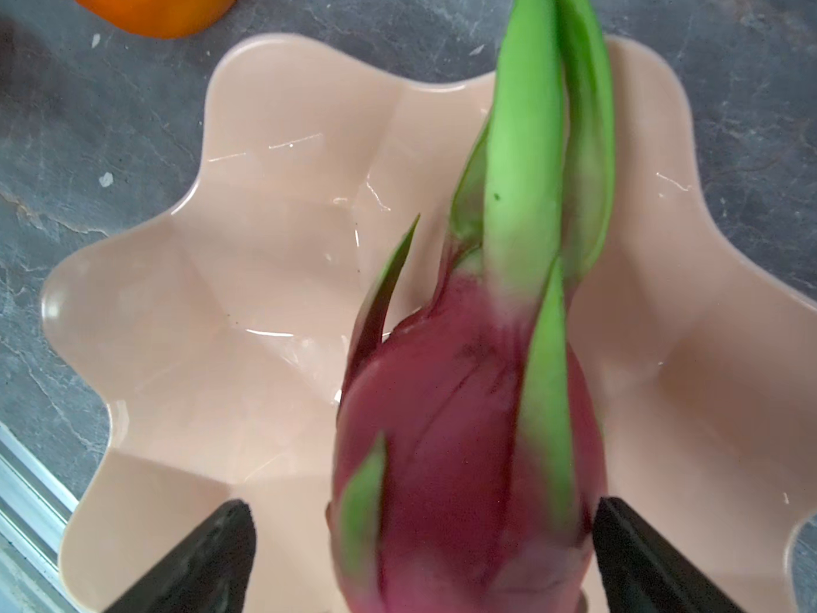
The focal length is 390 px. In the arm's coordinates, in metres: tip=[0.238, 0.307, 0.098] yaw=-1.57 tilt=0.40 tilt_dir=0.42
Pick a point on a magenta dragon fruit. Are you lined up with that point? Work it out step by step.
Magenta dragon fruit: at (468, 455)
Where the gripper would land: (420, 528)
Offset right in the picture ≈ 0.011 m
Offset up in the picture ≈ 0.019 m
Picture right, in the arm's axes = (cos(yaw), sin(yaw)) = (cos(-1.57), sin(-1.57)) = (0.001, -1.000)
Picture up, in the arm's axes = (-sin(yaw), cos(yaw)) = (1.000, 0.001)
Move = offset right · picture right + offset up · picture up = 0.011 · (0.001, -1.000) + 0.019 · (1.000, 0.001) = (0.019, -0.011) m
Target = tip + move = (0.238, 0.307) + (0.019, -0.011) = (0.257, 0.296) m
Length of the move = √(0.019² + (-0.011)²) = 0.022 m
Lined up (within 0.02 m)? 0.022 ≥ 0.02, so no
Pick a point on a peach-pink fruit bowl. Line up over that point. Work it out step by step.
Peach-pink fruit bowl: at (211, 308)
Where the gripper would land: (420, 528)
Offset right in the picture ≈ -0.092 m
Offset up in the picture ≈ 0.043 m
Picture right, in the arm's axes = (cos(yaw), sin(yaw)) = (cos(-1.57), sin(-1.57)) = (0.001, -1.000)
Picture up, in the arm's axes = (-sin(yaw), cos(yaw)) = (1.000, 0.001)
Move = offset right · picture right + offset up · picture up = -0.092 · (0.001, -1.000) + 0.043 · (1.000, 0.001) = (0.043, 0.092) m
Target = tip + move = (0.238, 0.307) + (0.043, 0.092) = (0.281, 0.399) m
Length of the move = √(0.043² + 0.092²) = 0.102 m
Lined up already (within 0.02 m)? 0.102 ≥ 0.02, so no
